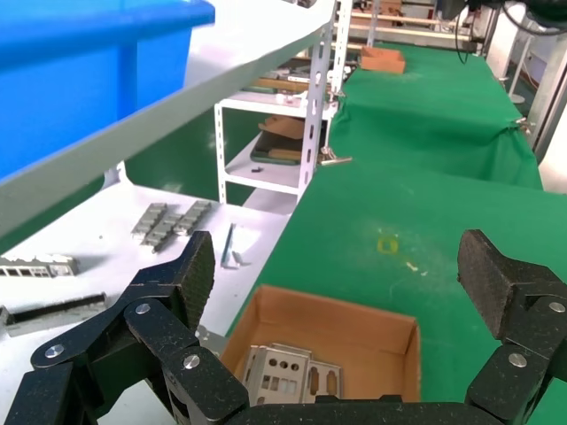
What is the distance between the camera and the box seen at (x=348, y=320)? Roughly 0.419m
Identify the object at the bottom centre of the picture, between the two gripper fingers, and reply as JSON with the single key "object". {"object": "open cardboard box"}
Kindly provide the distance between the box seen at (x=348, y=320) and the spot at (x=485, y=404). Roughly 0.357m
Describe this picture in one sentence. A black two-fingered gripper is above an open cardboard box holding perforated metal parts on a green-covered work surface, with white shelving and more metal parts to the left.
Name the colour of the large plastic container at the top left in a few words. Bright blue
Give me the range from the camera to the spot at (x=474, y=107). Roughly 1.232m
